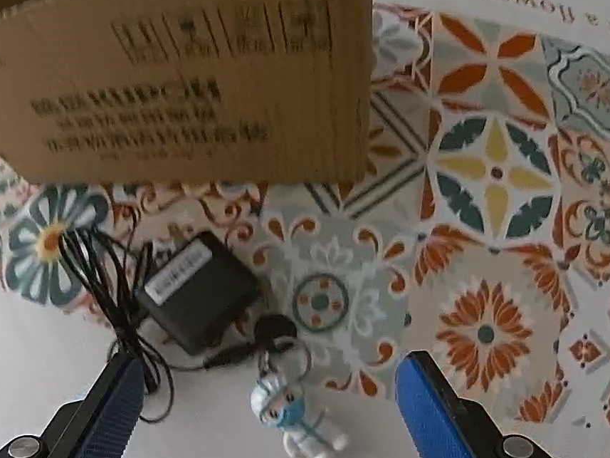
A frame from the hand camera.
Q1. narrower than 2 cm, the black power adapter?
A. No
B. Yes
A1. A.

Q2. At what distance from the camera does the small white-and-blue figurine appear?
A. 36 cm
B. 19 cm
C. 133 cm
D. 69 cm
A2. B.

